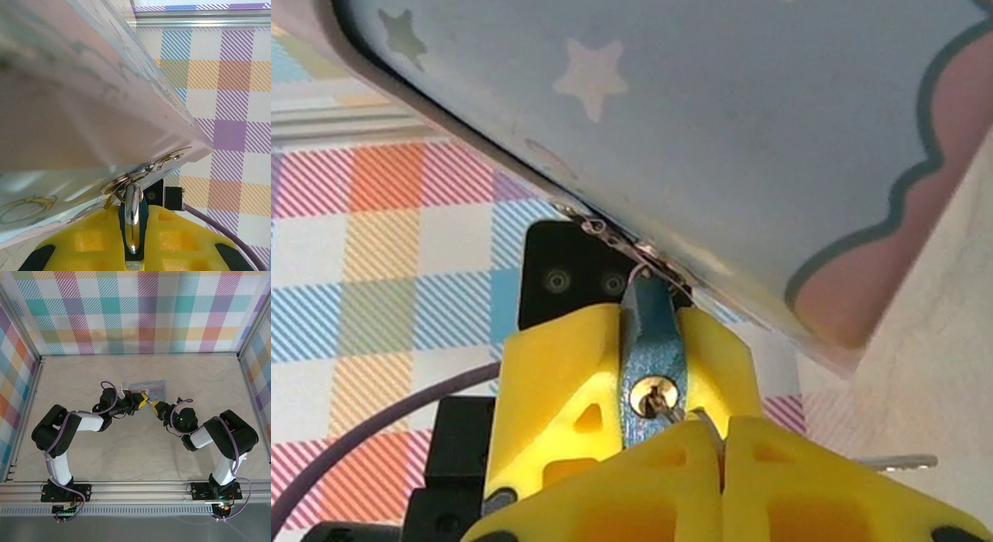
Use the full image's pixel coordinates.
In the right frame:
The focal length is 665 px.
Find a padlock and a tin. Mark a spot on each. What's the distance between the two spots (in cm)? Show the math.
Padlock: at (654, 356), depth ~ 11.1 cm
Tin: at (733, 19), depth ~ 5.1 cm
Offset in the image plane ~ 4.1 cm
Depth offset = 11.1 - 5.1 = 6.0 cm
Total distance = sqrt(offset in the image plane**2 + depth offset**2) = sqrt(4.1**2 + 6.0**2) = 7.3 cm
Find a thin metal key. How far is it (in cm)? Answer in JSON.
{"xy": [665, 409], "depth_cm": 11.3}
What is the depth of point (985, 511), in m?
0.277
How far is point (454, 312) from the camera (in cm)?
77.5
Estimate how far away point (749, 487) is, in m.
0.072
